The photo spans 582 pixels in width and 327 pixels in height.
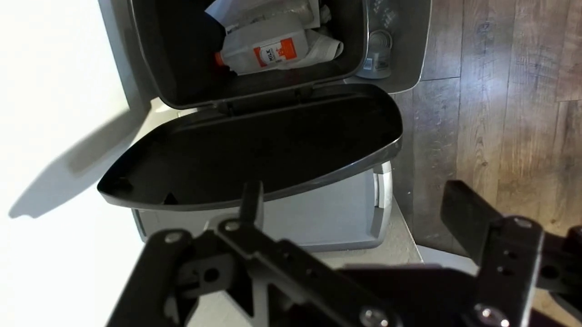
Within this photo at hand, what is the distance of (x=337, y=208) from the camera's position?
623mm

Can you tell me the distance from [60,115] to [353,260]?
571mm

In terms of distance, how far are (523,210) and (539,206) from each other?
0.198 feet

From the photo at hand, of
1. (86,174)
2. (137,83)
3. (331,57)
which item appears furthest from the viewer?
(331,57)

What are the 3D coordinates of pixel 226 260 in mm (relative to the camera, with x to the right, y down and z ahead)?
(-22, 32, 112)

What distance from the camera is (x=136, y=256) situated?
25.58 inches

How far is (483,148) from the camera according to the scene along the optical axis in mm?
1229

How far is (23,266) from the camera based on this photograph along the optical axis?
0.42 m

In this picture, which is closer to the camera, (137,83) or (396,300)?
(396,300)

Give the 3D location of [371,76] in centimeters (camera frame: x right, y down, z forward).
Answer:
(23.7, -26.5, 101.2)

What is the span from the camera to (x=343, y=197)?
61.7 cm

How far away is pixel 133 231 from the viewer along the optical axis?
647 mm

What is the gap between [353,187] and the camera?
611 mm

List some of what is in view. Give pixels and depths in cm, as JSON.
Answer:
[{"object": "milk jug", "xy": [273, 47], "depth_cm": 86.6}]

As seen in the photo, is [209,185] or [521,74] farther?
[521,74]

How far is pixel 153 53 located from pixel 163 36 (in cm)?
6.2

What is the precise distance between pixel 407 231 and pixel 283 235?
30.8 cm

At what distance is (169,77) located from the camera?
667 mm
